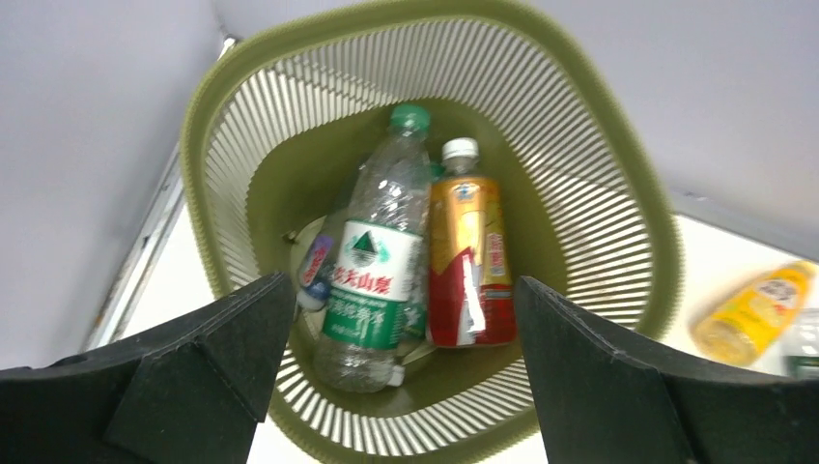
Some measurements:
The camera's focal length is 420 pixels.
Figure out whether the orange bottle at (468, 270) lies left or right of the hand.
Right.
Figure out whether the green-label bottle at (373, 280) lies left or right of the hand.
Left.
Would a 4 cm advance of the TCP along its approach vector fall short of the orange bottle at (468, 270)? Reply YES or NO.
YES.
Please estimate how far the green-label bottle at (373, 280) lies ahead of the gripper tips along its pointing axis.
About 10.5 cm.
